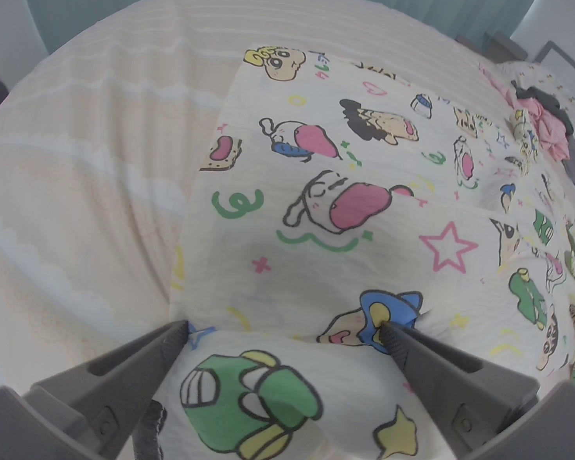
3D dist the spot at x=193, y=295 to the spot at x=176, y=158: 7.3 cm.
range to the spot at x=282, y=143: 10.8 cm.
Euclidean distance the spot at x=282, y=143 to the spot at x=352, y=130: 5.0 cm.
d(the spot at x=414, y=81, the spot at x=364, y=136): 17.1 cm.
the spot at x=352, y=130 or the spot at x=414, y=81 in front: The spot at x=352, y=130.
